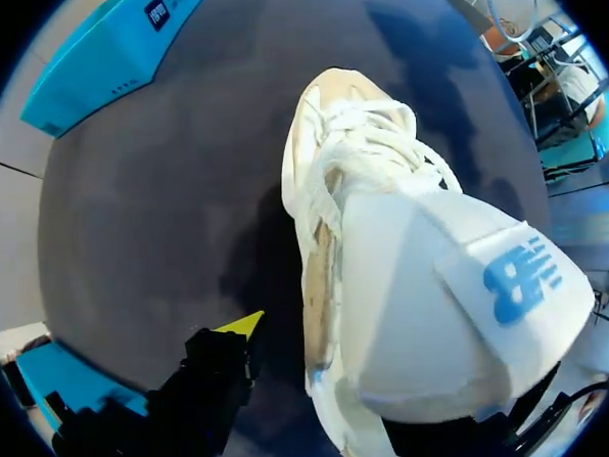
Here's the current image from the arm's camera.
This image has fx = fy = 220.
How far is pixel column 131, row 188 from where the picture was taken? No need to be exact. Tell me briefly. I'd estimate 175 mm.
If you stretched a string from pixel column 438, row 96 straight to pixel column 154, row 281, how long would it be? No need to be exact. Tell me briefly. Roughly 381 mm in a straight line.
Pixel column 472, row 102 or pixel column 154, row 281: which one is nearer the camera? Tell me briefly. Pixel column 154, row 281, by the look of it.
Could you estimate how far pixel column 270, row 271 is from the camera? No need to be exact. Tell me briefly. Depth: 173 mm.
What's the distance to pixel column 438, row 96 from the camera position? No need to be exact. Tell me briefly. Its depth is about 194 mm.
